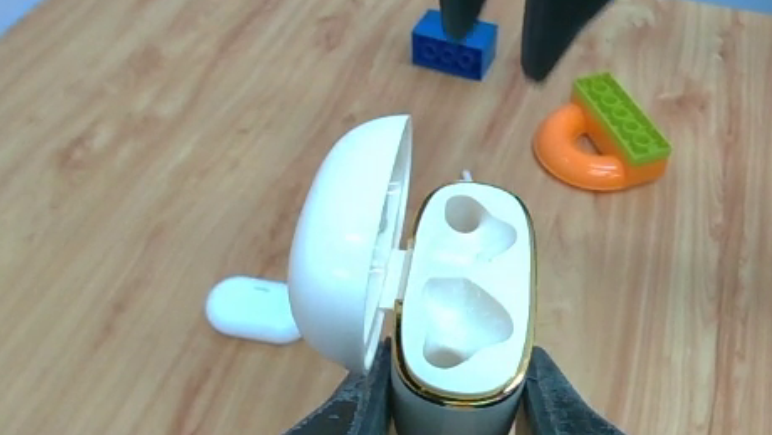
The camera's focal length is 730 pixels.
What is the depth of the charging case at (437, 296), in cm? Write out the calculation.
Real span ≈ 4.6 cm
Opposite edges: (319, 169), (521, 387)
Apparent span = sqrt((521 - 319)^2 + (387 - 169)^2) = 297 px
Depth = focal length * real span / apparent span = 730 * 4.6 / 297 = 11.3 cm
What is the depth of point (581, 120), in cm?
56.2
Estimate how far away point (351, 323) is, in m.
0.11
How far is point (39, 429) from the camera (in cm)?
41.3
